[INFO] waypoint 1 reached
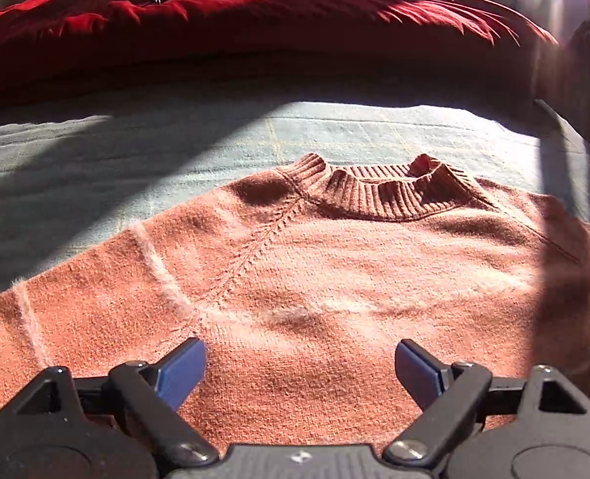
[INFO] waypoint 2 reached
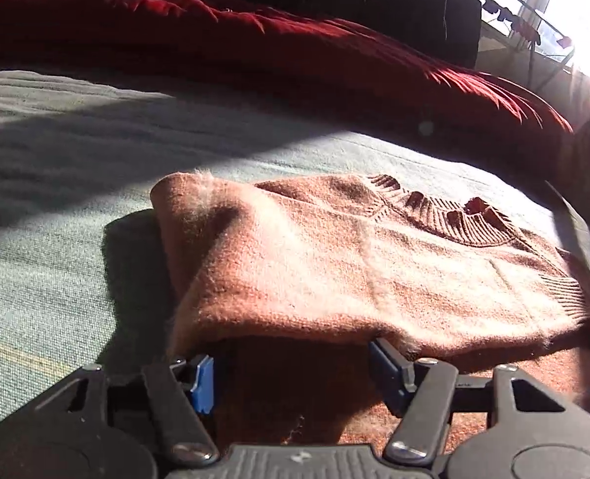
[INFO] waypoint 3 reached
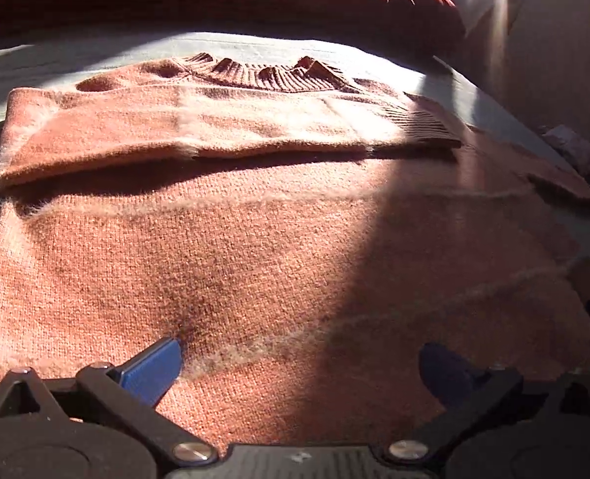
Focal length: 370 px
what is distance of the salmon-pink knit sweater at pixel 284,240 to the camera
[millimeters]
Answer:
191 mm.
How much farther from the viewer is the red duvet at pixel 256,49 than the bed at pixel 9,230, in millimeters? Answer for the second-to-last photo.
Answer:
360 mm.
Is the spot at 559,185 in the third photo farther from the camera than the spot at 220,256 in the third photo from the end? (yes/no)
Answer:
Yes.
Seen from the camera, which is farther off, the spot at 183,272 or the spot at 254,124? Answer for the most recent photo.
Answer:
The spot at 254,124.
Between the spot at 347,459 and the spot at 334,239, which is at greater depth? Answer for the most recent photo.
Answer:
The spot at 334,239.
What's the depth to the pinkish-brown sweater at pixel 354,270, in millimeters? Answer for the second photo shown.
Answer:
212 mm.
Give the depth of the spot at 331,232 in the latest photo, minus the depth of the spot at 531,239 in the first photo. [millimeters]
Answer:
-105 mm.
